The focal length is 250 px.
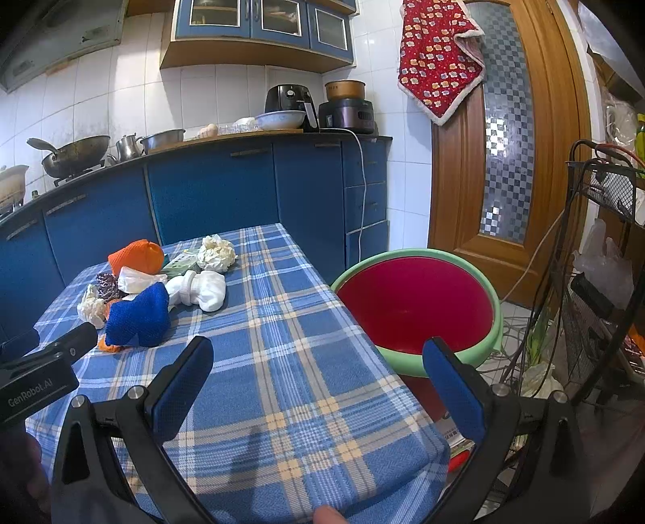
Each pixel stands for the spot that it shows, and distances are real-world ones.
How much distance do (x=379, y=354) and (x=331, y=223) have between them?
1.004 metres

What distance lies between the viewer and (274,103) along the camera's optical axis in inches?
39.51

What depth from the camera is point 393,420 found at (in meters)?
0.133

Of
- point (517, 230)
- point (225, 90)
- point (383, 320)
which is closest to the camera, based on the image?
point (383, 320)

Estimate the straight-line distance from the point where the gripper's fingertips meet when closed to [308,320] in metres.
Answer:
0.110

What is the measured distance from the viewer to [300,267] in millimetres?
346

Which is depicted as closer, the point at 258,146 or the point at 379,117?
the point at 258,146

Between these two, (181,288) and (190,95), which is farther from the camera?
(190,95)

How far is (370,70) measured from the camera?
3.709 feet

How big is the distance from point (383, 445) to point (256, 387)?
10.1 cm

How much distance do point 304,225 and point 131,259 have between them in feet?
2.712

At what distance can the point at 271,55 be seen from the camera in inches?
37.92

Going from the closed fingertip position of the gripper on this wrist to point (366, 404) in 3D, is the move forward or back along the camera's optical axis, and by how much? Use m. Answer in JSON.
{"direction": "forward", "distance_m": 0.020}

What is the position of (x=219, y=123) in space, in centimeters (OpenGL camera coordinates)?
(-53.3, 75.9, -108.0)

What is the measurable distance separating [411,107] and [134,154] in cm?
138.3

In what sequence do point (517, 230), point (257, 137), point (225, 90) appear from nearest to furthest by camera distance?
1. point (257, 137)
2. point (517, 230)
3. point (225, 90)

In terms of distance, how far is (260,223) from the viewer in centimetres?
89.6

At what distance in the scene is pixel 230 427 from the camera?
0.136m

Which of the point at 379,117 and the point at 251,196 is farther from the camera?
the point at 379,117

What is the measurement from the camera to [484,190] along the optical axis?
0.949m

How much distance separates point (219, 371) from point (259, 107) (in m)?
1.441

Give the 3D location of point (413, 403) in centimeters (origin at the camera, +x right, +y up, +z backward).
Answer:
(6.5, -9.5, -14.3)

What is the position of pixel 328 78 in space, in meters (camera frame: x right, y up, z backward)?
(0.061, 1.286, -1.342)

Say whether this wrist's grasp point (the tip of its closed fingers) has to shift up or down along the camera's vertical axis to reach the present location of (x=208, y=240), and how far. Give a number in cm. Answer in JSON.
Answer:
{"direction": "up", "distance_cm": 7.4}

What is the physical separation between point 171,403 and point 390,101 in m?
1.526

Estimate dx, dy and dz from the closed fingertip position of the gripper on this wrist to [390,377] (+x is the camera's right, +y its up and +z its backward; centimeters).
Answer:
(5.2, -4.7, -3.7)

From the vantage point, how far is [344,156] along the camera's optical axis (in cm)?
107.8
